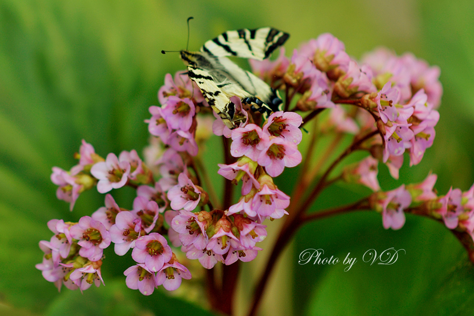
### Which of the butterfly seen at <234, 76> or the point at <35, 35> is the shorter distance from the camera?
the butterfly seen at <234, 76>

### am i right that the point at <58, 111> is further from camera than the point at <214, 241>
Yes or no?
yes

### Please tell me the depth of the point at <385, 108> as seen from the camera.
approx. 21.6 centimeters

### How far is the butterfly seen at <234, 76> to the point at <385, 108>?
approx. 7.4 centimeters

